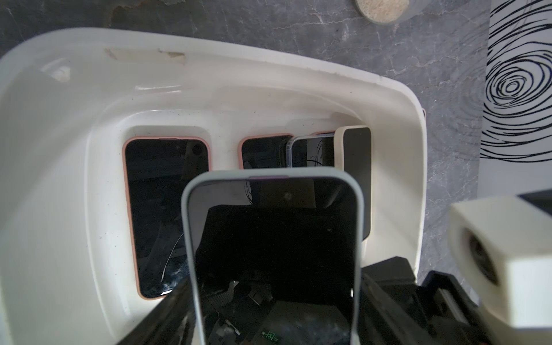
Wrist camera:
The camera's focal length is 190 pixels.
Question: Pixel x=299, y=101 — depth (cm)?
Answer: 22 centimetres.

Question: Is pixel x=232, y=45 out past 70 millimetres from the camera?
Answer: Yes.

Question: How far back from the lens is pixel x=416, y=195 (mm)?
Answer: 237 millimetres.

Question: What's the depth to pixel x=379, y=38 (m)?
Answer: 0.28 metres.

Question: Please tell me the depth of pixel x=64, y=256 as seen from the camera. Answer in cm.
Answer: 14 centimetres.

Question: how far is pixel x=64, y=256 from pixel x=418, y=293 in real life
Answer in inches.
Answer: 10 inches.

